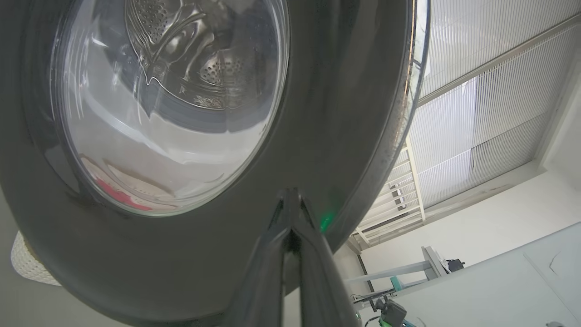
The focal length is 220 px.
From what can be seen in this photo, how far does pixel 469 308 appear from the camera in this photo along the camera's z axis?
105.5 centimetres

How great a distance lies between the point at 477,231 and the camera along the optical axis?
2117 mm

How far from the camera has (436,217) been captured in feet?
7.812

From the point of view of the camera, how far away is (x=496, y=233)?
2030mm

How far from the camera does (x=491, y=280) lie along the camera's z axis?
1.071 m

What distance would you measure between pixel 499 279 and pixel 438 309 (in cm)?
33.7

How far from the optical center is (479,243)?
2.050 meters

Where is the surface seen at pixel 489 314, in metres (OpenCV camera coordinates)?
(0.969, 0.760, 1.000)

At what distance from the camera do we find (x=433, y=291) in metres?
1.170

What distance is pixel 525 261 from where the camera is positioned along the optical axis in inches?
41.10

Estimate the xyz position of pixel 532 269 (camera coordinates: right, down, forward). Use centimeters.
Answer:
(120.2, 55.6, 101.3)

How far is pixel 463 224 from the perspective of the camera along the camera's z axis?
221.8cm

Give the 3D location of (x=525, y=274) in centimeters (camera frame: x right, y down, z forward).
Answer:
(116.7, 58.3, 101.6)
